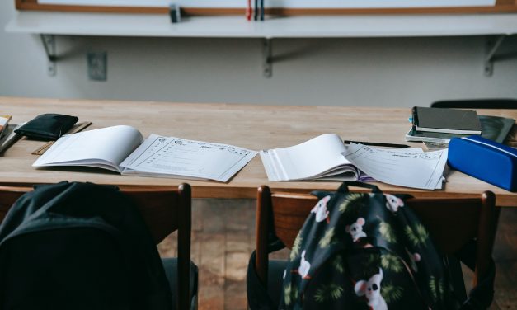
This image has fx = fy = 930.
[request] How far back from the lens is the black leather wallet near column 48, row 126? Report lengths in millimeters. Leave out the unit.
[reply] 1991
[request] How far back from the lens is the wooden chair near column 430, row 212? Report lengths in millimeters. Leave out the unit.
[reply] 1558
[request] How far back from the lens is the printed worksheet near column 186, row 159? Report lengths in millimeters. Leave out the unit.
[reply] 1875
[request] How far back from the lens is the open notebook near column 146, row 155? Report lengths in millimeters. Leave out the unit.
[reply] 1887
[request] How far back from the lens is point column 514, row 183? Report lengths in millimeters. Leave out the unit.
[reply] 1755
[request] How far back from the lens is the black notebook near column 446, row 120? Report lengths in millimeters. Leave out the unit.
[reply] 2044
